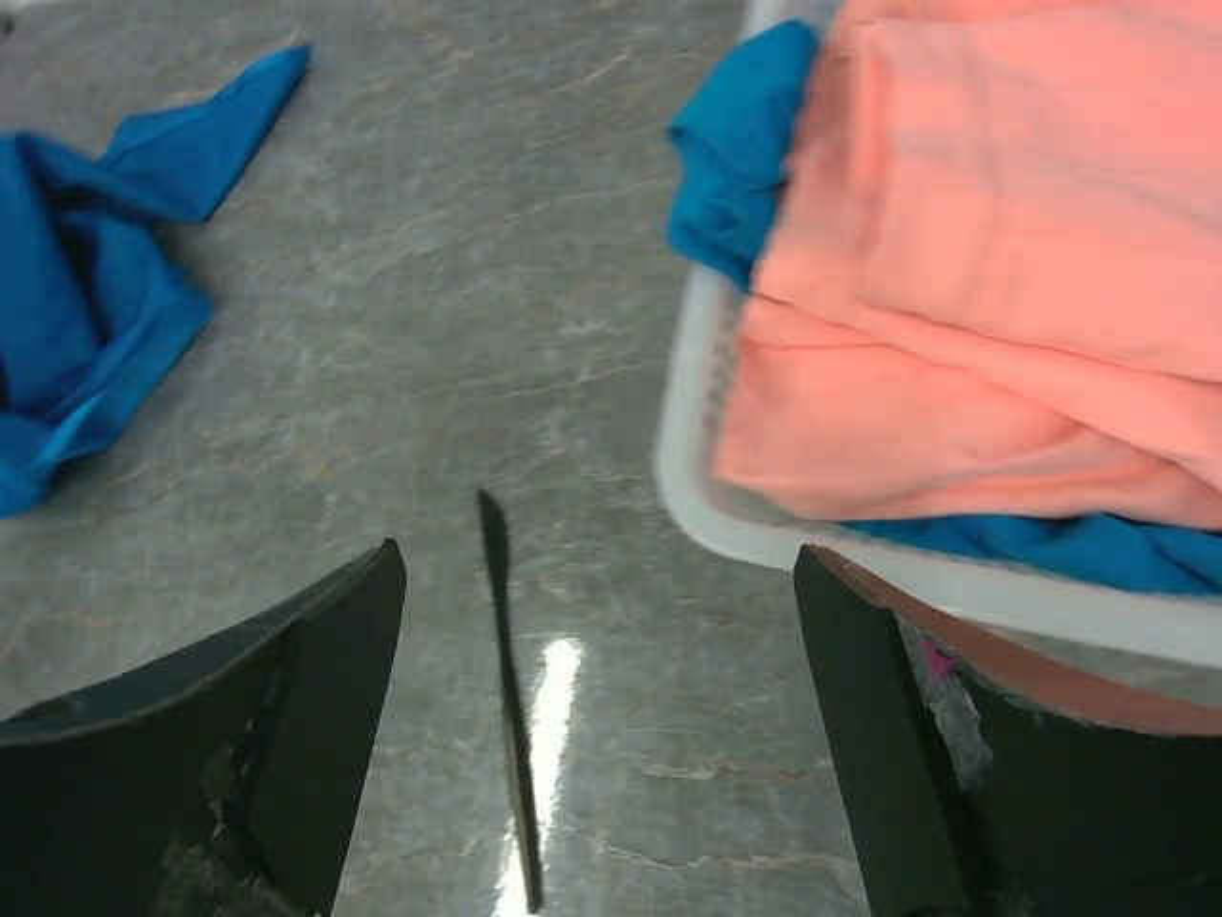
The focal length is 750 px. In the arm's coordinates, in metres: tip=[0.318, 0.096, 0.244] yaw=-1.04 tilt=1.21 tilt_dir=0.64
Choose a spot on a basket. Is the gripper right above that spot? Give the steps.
Basket: at (736, 524)
Spot straight below the gripper: (738, 650)
Error right in the picture: about 0.014 m
Error up in the picture: about 0.037 m
Picture right, in the arm's axes = (cos(yaw), sin(yaw)) = (cos(-1.04), sin(-1.04)) = (0.506, -0.862)
Picture up, in the arm's axes = (-sin(yaw), cos(yaw)) = (0.862, 0.506)
Move = error right * picture right + error up * picture up = 0.014 * (0.506, -0.862) + 0.037 * (0.862, 0.506) = (0.039, 0.007) m
New position = tip + move = (0.318, 0.096) + (0.039, 0.007) = (0.357, 0.103) m
Distance to move = sqrt(0.039^2 + 0.007^2) = 0.040 m
Lined up (within 0.02 m)? 0.040 >= 0.02, so no
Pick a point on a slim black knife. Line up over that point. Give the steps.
Slim black knife: at (489, 511)
Spot straight below the gripper: (738, 650)
Error right in the picture: about -0.132 m
Error up in the picture: about 0.080 m
Picture right, in the arm's axes = (cos(yaw), sin(yaw)) = (cos(-1.04), sin(-1.04)) = (0.506, -0.862)
Picture up, in the arm's axes = (-sin(yaw), cos(yaw)) = (0.862, 0.506)
Move = error right * picture right + error up * picture up = -0.132 * (0.506, -0.862) + 0.080 * (0.862, 0.506) = (0.002, 0.154) m
New position = tip + move = (0.318, 0.096) + (0.002, 0.154) = (0.320, 0.250) m
Distance to move = sqrt(0.002^2 + 0.154^2) = 0.154 m
Already lined up (within 0.02 m)? 0.154 >= 0.02, so no
